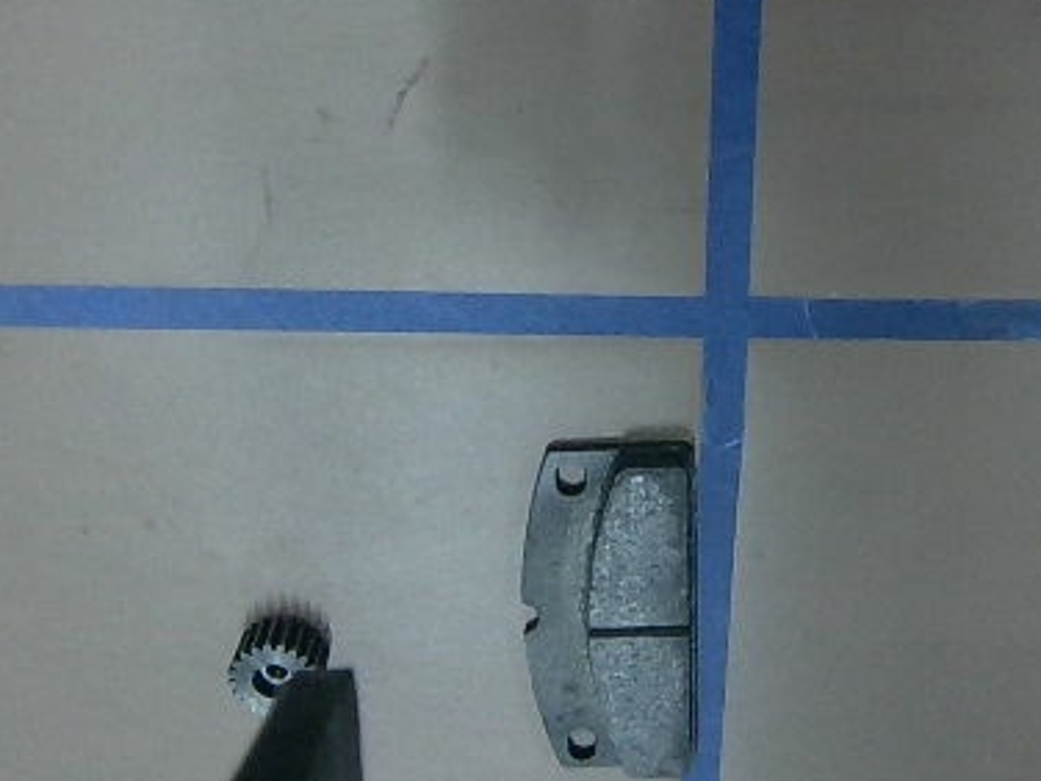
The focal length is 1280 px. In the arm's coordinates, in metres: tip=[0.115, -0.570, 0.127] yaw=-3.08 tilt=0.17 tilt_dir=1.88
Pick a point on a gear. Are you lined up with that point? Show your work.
Gear: pixel (283, 646)
Spot straight below the gripper: (676, 321)
Gap right in the picture ≈ -0.095 m
Gap up in the picture ≈ -0.076 m
Picture right, in the arm's axes = (cos(yaw), sin(yaw)) = (cos(-3.08), sin(-3.08)) = (-0.998, -0.062)
Picture up, in the arm's axes = (-sin(yaw), cos(yaw)) = (0.062, -0.998)
Move = gap right × picture right + gap up × picture up = -0.095 × (-0.998, -0.062) + (-0.076) × (0.062, -0.998) = (0.090, 0.082) m
New position = tip + move = (0.115, -0.570) + (0.090, 0.082) = (0.205, -0.488) m
Length of the move = √(0.090² + 0.082²) = 0.122 m
Lined up (within 0.02 m)? 0.122 ≥ 0.02, so no
